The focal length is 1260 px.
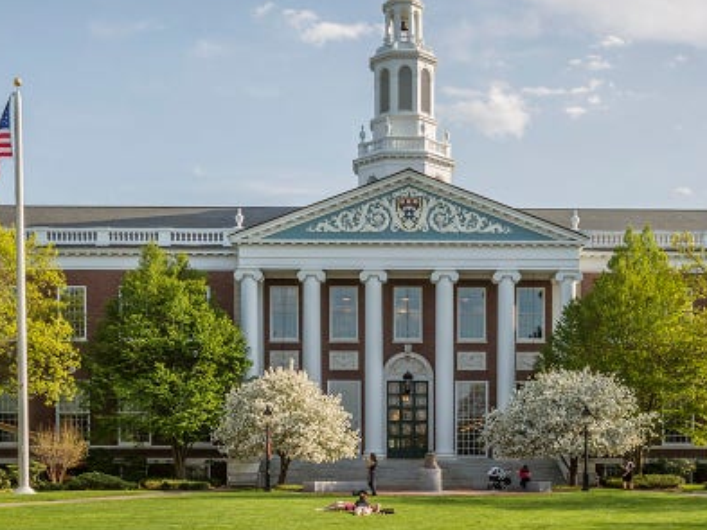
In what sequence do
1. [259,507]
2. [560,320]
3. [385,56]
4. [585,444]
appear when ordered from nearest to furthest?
[259,507] < [585,444] < [560,320] < [385,56]

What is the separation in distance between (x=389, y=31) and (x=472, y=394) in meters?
19.4

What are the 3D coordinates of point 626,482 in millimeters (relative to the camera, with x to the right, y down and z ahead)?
(9767, 7780, 44656)

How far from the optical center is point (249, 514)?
2786 centimetres

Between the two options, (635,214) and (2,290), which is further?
(635,214)

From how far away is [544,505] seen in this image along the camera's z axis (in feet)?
106

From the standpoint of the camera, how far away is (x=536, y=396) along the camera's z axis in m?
47.8

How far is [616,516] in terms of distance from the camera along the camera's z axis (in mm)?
28250

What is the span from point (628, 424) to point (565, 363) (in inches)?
200

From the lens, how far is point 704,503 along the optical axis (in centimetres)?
3316

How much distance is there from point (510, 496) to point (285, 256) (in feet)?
66.5

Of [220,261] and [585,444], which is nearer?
[585,444]

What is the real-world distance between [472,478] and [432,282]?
9.47 metres

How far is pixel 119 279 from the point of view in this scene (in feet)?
187

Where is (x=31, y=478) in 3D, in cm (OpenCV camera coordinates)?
(-1129, 751, 4476)

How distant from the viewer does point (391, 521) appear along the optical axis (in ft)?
88.0

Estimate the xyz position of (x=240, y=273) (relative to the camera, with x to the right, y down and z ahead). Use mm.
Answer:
(-4928, 391, 55114)

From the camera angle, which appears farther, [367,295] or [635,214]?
[635,214]

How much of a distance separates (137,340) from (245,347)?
16.0 ft

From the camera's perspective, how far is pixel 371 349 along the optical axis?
180 feet

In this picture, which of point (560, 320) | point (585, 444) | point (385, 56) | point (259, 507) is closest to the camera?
point (259, 507)

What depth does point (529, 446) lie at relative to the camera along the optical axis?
47.0 metres

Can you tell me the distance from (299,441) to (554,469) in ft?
38.2
